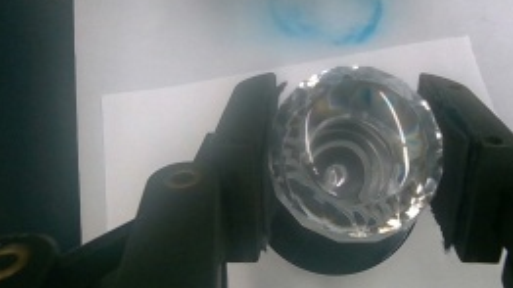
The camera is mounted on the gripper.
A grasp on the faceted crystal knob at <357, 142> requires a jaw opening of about 3 cm.
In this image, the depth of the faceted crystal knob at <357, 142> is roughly 9 cm.
